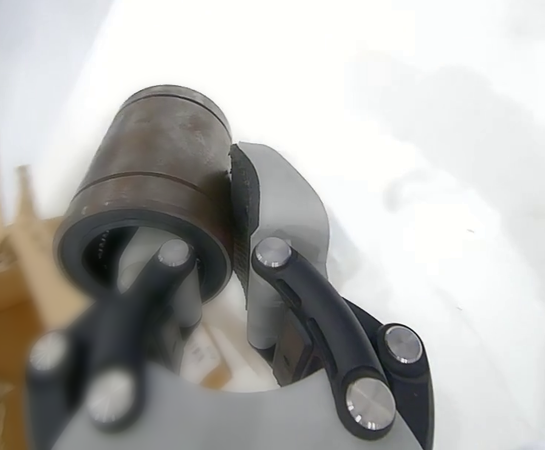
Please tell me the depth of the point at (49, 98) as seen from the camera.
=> Roughly 1.76 m.
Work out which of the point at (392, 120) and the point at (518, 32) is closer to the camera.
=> The point at (518, 32) is nearer the lens.
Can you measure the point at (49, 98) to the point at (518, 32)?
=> That's roughly 2.14 m.
